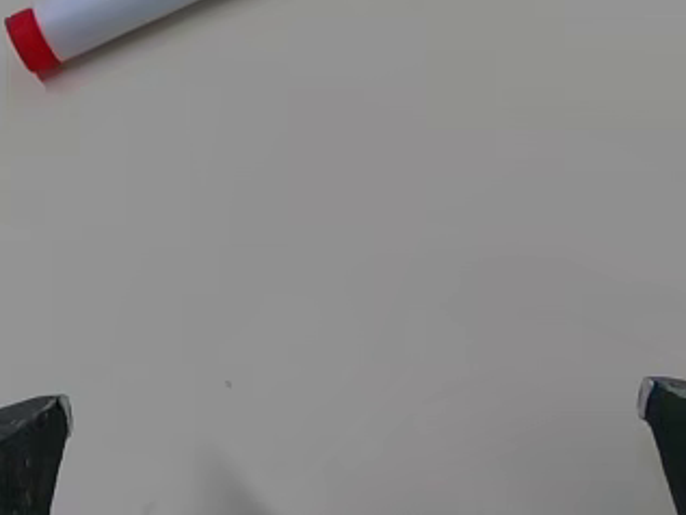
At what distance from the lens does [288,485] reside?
0.465ft

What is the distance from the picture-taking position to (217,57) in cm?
19.7

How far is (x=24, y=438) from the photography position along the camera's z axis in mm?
85

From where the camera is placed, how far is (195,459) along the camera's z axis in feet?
0.476

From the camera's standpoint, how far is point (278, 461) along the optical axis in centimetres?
14.4

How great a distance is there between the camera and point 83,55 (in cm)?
20.1

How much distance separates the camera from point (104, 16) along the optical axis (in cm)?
19.2

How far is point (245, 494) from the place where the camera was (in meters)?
0.141
